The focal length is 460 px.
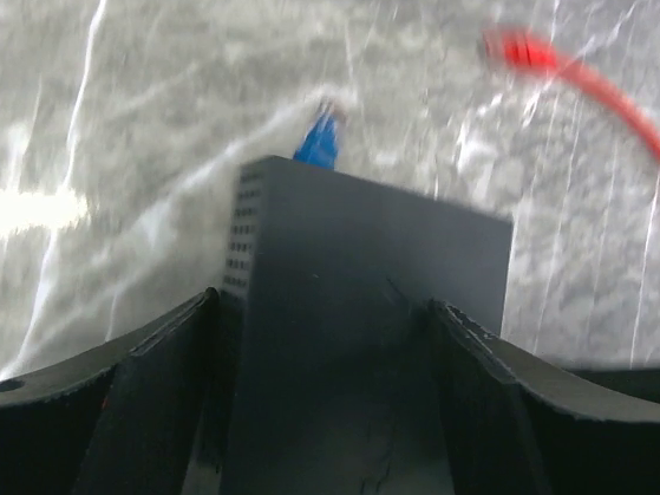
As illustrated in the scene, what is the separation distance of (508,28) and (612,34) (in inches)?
3.24

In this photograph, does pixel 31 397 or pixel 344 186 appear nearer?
pixel 31 397

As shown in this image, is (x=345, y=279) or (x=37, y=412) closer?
(x=37, y=412)

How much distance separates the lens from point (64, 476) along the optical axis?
0.07 metres

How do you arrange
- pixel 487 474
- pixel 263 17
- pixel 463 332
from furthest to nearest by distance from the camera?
pixel 263 17, pixel 463 332, pixel 487 474

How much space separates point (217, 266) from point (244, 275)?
0.081 feet

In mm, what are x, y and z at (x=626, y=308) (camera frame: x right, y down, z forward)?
(164, 34, 249)

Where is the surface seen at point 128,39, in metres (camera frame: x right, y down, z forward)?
(-0.064, -0.066, 0.147)

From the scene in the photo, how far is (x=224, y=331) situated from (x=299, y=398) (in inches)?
1.18

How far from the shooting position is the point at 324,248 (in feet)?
0.47

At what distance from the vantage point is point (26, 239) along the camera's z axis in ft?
0.44

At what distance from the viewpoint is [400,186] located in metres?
0.19

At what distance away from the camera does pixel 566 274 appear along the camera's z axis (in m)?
0.23

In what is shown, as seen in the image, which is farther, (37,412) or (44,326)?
(44,326)

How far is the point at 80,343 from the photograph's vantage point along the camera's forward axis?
0.452ft

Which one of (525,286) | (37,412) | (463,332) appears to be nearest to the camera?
(37,412)

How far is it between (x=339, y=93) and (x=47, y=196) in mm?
106

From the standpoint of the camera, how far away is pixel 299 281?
0.14 m

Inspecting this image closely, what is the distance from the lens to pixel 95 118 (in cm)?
14.2

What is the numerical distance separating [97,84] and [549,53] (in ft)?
0.68

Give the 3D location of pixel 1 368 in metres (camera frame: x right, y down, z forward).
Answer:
(-0.091, 0.034, 0.129)

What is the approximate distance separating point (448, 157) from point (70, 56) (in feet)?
0.47

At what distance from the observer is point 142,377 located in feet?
0.31
